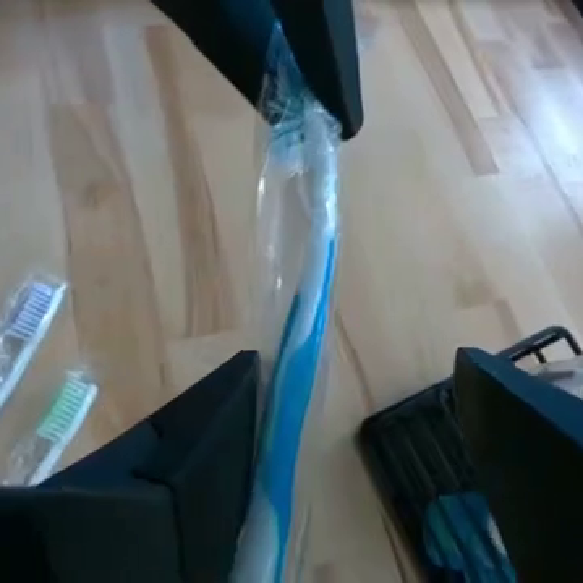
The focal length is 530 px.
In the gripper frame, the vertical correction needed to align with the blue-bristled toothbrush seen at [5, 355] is 0.07 metres down.
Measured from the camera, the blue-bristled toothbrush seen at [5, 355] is 0.25 metres away.
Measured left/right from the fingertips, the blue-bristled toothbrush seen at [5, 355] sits 0.16 metres left.
